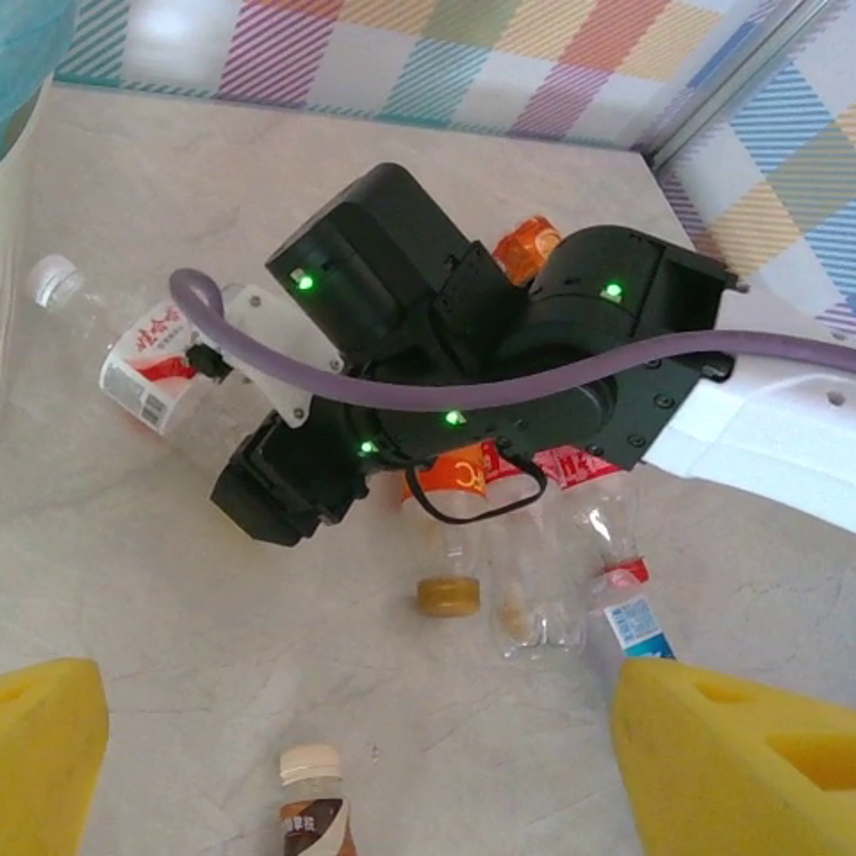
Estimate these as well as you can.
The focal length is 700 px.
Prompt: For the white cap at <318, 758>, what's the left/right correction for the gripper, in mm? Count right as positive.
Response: -19

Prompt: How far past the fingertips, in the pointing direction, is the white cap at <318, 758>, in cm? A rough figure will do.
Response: 19

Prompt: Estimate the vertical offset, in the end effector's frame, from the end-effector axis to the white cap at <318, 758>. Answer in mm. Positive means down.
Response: 252

